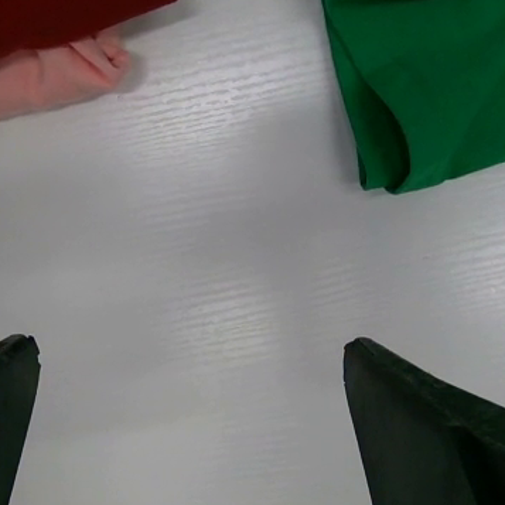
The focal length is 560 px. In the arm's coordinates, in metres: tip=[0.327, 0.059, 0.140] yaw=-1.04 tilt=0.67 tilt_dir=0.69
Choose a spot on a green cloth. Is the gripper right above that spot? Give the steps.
Green cloth: at (485, 50)
Going straight down, the gripper lands at: (232, 259)
Gap right in the picture ≈ 0.104 m
Gap up in the picture ≈ 0.091 m
Picture right, in the arm's axes = (cos(yaw), sin(yaw)) = (cos(-1.04), sin(-1.04)) = (0.506, -0.862)
Picture up, in the arm's axes = (-sin(yaw), cos(yaw)) = (0.862, 0.506)
Move = gap right × picture right + gap up × picture up = 0.104 × (0.506, -0.862) + 0.091 × (0.862, 0.506) = (0.131, -0.044) m
Goal = tip + move = (0.327, 0.059) + (0.131, -0.044) = (0.458, 0.015) m
Length of the move = √(0.131² + (-0.044)²) = 0.138 m
Lined up (within 0.02 m)? 0.138 ≥ 0.02, so no
